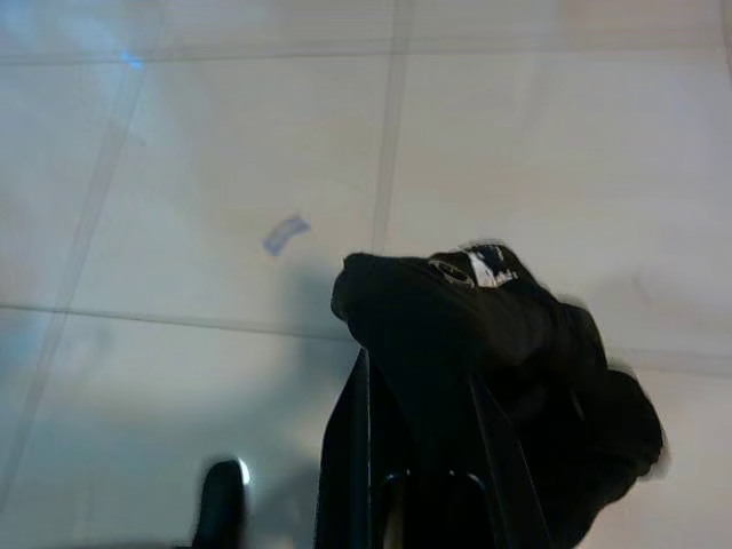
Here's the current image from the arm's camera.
> Which would the camera see as farther away: the spot at pixel 372,55 or the spot at pixel 359,328?
The spot at pixel 372,55
> Say the depth of the spot at pixel 374,325.
7.9 cm
> Measure how far the spot at pixel 374,325 and the spot at pixel 359,328 are from each other.
0.3 cm
